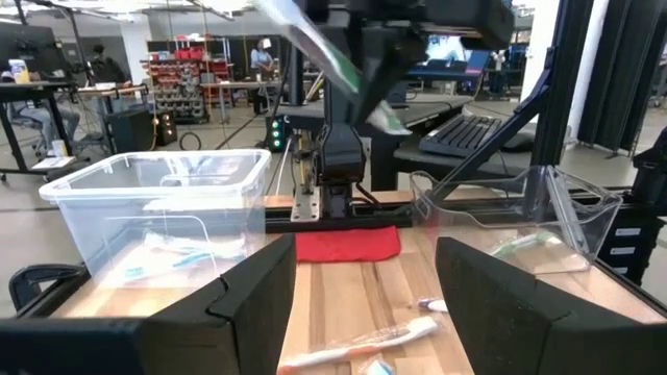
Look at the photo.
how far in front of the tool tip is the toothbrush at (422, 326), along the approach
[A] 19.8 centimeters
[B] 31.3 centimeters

A

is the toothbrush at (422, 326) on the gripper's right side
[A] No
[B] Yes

B

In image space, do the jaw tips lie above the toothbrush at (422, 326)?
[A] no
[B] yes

B

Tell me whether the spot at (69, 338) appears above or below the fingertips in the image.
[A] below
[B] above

A

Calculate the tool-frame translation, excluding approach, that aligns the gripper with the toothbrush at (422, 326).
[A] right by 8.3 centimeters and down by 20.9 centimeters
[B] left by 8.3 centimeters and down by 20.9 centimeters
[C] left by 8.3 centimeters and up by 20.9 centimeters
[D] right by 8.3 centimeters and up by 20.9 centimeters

A

